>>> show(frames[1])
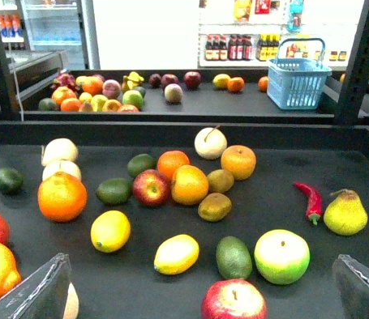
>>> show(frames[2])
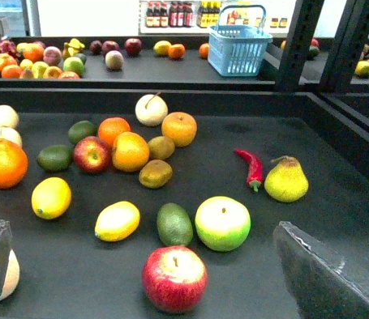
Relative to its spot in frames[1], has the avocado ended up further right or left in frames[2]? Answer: left
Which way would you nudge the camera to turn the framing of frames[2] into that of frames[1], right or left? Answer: left
